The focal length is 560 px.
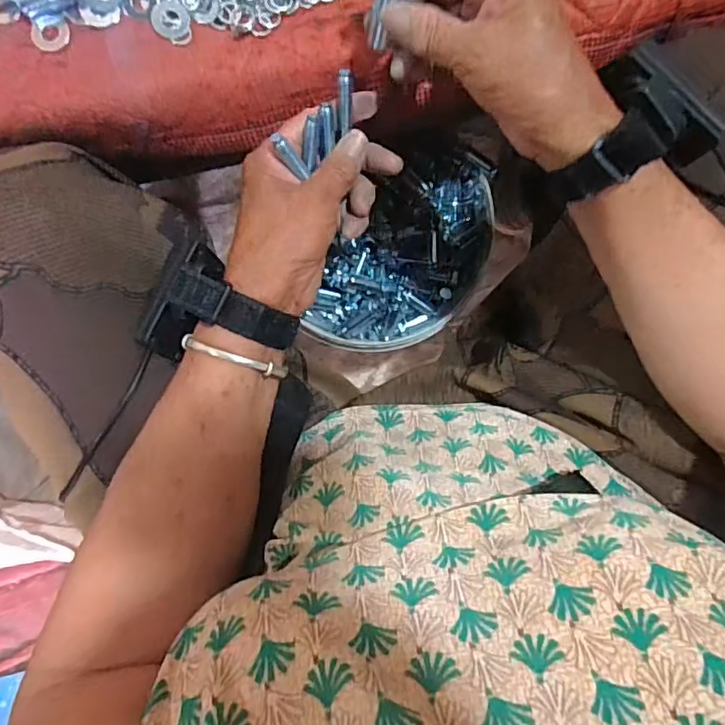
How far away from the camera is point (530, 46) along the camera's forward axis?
0.860 ft

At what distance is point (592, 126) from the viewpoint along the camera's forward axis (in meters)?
0.275

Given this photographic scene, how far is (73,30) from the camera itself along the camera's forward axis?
330 millimetres

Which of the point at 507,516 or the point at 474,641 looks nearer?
the point at 474,641

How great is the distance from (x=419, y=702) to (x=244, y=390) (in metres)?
0.181

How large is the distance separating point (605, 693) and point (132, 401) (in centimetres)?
28.1

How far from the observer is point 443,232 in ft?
1.834

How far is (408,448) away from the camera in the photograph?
370mm

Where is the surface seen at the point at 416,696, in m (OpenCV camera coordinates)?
(0.021, 0.124, 0.213)

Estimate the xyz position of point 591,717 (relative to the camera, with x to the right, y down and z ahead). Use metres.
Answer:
(0.082, 0.126, 0.200)

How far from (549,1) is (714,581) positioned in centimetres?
27.7

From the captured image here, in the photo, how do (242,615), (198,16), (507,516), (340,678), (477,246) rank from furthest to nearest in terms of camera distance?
(477,246) > (198,16) > (507,516) > (242,615) > (340,678)

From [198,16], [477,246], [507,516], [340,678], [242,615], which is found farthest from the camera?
[477,246]

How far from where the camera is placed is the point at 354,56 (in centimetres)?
33.8

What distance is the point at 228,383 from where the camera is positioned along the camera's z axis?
1.037ft

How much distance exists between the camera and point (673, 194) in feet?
0.941

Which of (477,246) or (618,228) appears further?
(477,246)

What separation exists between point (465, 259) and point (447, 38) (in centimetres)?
31.5

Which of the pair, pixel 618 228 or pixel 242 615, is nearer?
pixel 242 615

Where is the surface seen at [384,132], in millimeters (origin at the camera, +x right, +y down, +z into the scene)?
(22, -222, 525)

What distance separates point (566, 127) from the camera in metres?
0.275

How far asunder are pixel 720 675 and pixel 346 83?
33.2 centimetres

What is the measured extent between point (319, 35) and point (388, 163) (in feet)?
0.283
